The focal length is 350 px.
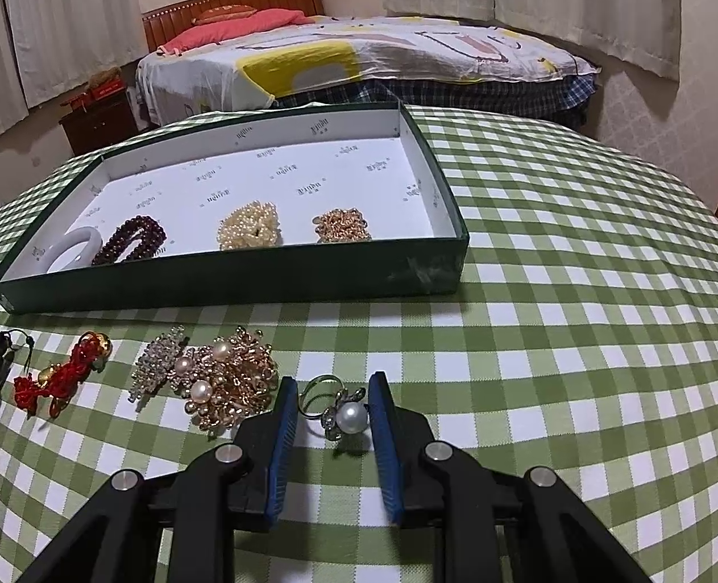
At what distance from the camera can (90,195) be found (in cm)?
27.6

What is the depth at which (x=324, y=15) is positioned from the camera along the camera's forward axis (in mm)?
2127

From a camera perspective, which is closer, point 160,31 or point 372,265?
point 372,265

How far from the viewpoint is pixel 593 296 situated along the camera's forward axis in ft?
0.535

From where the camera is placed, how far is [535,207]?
22.3 cm

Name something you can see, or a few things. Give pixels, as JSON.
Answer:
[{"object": "pearl ring", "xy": [342, 412]}, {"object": "gold chain", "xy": [342, 225]}]

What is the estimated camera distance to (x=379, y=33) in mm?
712

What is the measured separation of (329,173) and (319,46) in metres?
0.416

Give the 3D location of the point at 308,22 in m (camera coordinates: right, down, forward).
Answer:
(-0.276, -1.711, 1.705)

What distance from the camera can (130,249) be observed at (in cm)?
21.0

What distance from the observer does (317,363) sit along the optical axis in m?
0.144

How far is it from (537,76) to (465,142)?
87.2 centimetres

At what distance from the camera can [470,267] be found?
0.597 ft

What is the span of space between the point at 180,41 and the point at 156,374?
2.251 m

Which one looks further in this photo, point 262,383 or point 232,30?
point 232,30

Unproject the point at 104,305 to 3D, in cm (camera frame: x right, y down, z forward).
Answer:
(-15.1, 0.7, 16.7)

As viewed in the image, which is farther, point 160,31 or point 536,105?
point 160,31

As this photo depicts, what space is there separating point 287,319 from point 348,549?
0.105 m
